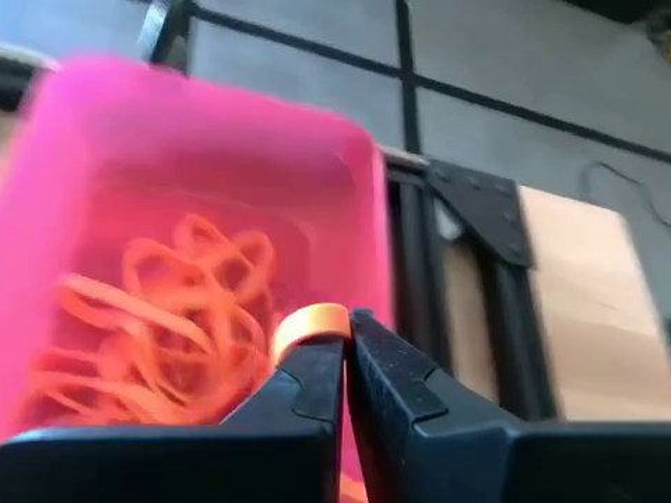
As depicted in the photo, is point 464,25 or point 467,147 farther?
point 464,25

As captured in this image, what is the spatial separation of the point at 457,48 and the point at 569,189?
0.794 m

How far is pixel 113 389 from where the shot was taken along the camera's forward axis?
15.6cm

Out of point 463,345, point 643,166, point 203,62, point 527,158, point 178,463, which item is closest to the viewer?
point 178,463

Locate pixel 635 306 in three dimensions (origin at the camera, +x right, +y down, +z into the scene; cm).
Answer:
(19.1, 3.5, 30.0)

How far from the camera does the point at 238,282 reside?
197mm

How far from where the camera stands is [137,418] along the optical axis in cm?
15.7

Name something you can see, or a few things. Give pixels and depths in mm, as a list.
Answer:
- pink basket (46, 210): 163 mm

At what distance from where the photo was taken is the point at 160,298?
17.9 cm

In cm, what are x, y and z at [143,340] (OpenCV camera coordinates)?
(-7.3, 3.4, 16.8)

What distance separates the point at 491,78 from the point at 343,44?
711 millimetres

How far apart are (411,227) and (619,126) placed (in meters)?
2.459

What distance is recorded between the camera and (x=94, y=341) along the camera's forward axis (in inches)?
6.59

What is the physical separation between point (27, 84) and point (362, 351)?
0.702ft

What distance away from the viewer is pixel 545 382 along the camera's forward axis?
223 millimetres

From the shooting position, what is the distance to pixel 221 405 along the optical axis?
16.5 cm

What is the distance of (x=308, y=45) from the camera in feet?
5.543

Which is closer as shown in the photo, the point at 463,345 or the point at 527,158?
the point at 463,345
